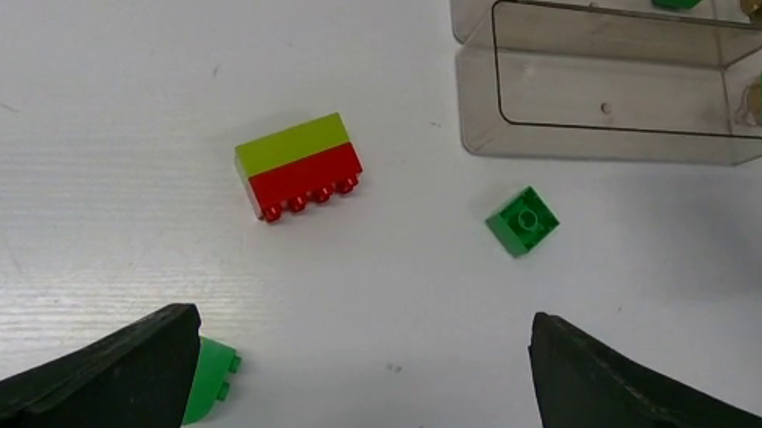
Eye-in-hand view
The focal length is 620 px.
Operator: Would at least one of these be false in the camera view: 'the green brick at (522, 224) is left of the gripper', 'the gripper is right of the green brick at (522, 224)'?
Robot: yes
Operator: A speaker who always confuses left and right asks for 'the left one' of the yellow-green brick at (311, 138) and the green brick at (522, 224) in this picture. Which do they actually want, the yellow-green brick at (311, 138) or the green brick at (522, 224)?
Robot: the green brick
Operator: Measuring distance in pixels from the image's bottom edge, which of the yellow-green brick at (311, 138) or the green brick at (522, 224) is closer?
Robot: the green brick
